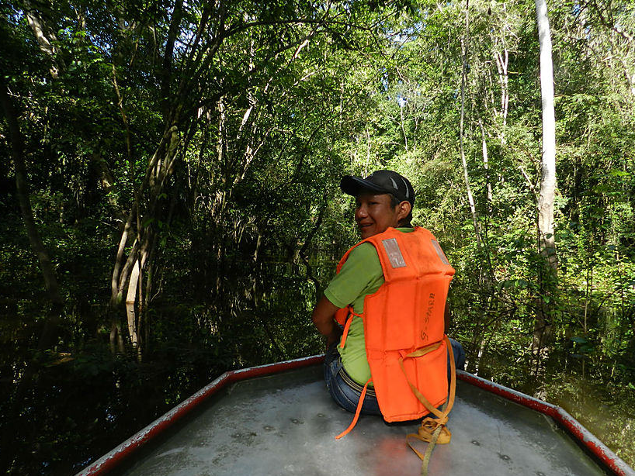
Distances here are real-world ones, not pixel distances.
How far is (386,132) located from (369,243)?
27005 mm

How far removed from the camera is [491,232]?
36.1ft

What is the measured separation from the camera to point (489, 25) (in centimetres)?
1276

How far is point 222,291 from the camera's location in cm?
952

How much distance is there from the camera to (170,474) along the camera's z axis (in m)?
1.66

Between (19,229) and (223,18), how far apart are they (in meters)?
8.12

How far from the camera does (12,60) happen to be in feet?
17.1

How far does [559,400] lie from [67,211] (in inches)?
658

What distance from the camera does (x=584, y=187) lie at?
47.0ft

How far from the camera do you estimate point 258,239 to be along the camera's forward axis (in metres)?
14.6

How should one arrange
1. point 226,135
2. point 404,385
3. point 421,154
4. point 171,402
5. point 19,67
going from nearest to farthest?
point 404,385
point 171,402
point 19,67
point 226,135
point 421,154

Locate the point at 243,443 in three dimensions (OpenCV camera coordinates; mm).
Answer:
(-444, 1231, 1946)

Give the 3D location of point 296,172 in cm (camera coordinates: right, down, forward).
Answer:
(-90, -274, 1391)

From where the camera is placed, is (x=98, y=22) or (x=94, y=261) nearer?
(x=98, y=22)

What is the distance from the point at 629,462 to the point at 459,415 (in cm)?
206

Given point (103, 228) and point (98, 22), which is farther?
point (103, 228)

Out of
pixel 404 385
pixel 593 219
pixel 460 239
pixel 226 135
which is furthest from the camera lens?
pixel 460 239

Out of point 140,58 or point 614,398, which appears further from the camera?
point 140,58

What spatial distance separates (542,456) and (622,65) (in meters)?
15.8

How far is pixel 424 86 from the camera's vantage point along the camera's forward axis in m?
17.1

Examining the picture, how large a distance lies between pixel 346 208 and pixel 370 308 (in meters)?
15.7

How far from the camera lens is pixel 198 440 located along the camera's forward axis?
1949mm

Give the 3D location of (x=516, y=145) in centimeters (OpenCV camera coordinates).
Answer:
(768, -358, 1297)
